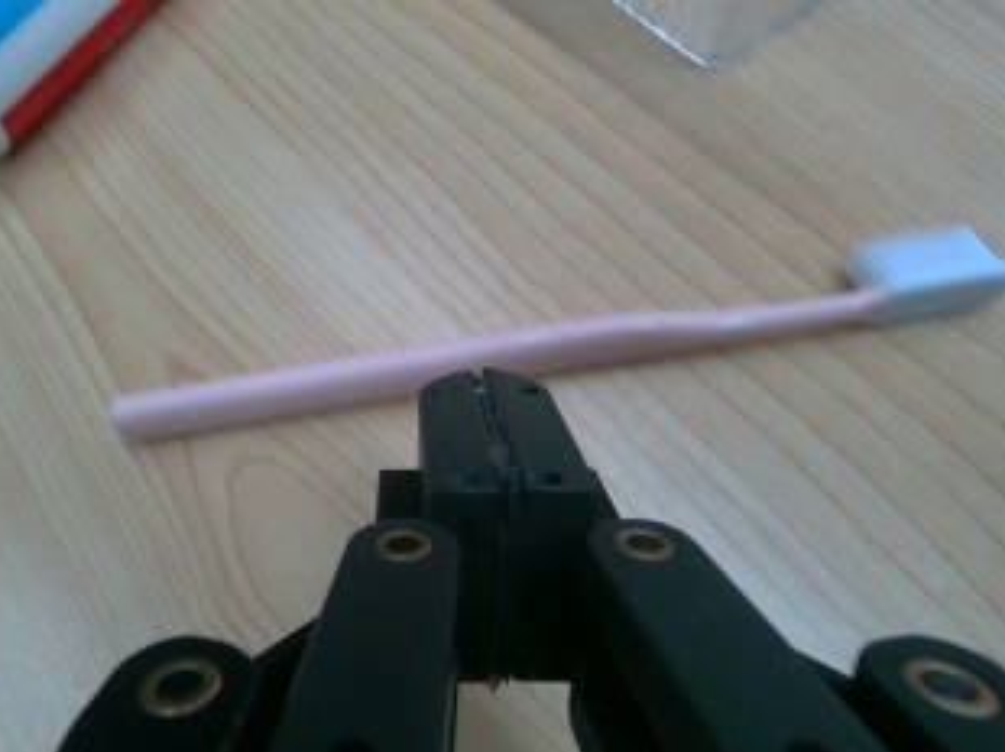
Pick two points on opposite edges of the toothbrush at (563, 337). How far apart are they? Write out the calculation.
Real size ≈ 18.8 cm
Opposite edges: (115, 417), (1003, 260)
Size in pixels = √((1003 − 115)² + (417 − 260)²) = 902 px
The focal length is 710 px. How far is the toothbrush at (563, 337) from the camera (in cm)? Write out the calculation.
Depth = focal length × real size / size in pixels = 710 × 18.8 / 902 = 14.8 cm
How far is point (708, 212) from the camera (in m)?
0.165
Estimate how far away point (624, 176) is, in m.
0.171
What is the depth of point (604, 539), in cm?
7.2
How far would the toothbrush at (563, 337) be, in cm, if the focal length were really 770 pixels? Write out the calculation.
Depth = focal length × real size / size in pixels = 770 × 18.8 / 902 = 16.0 cm
